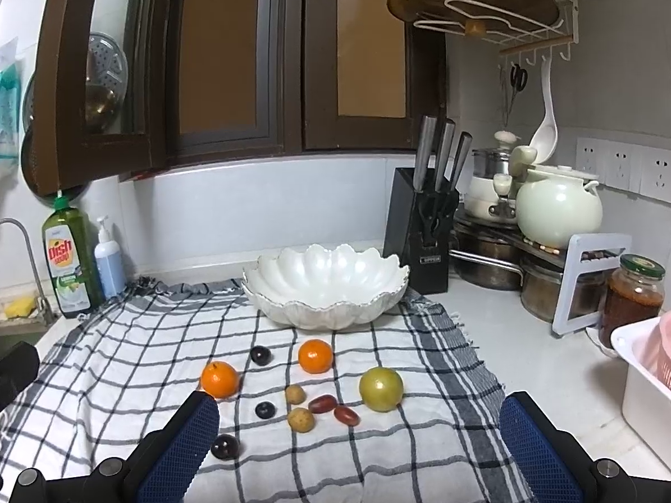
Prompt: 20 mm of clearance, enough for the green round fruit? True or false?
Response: False.

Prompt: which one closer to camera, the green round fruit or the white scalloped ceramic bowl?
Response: The green round fruit.

